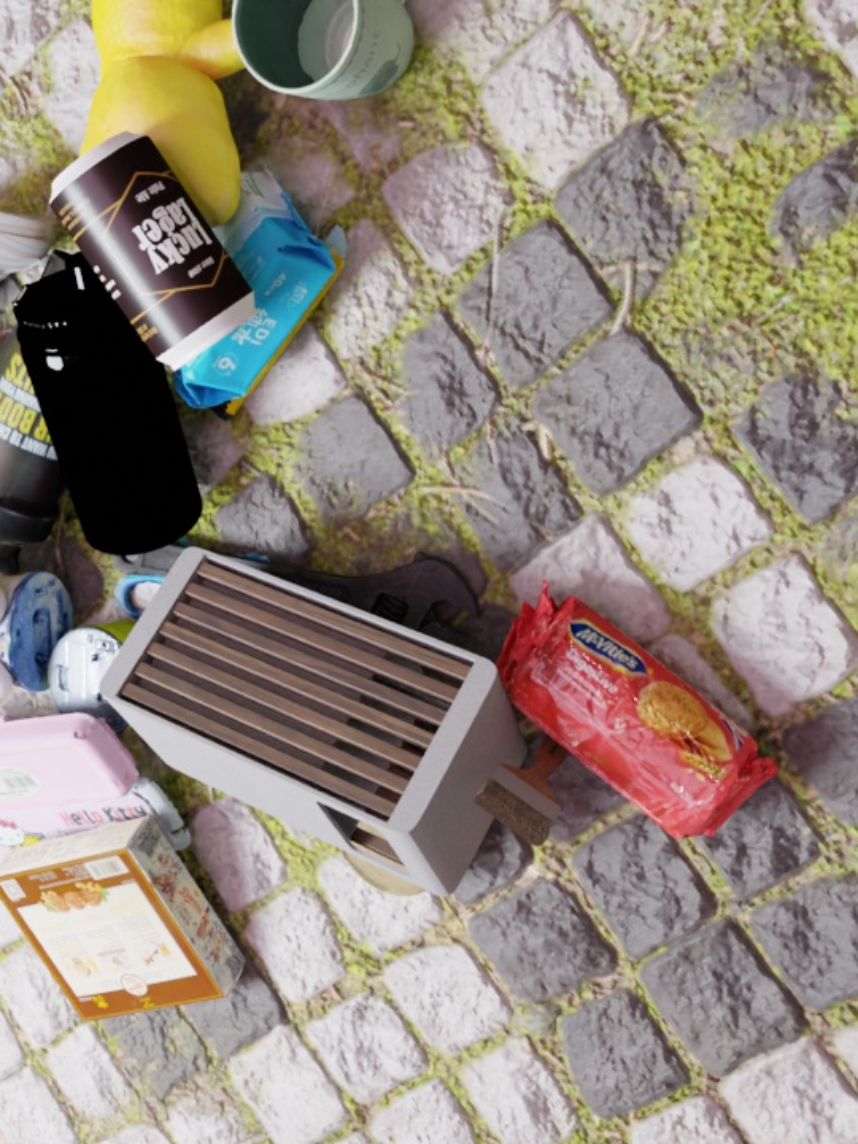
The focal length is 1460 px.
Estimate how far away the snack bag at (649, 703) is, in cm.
87.2
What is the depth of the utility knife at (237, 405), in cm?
97.8
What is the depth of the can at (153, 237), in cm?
86.4
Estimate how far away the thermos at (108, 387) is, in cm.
95.7
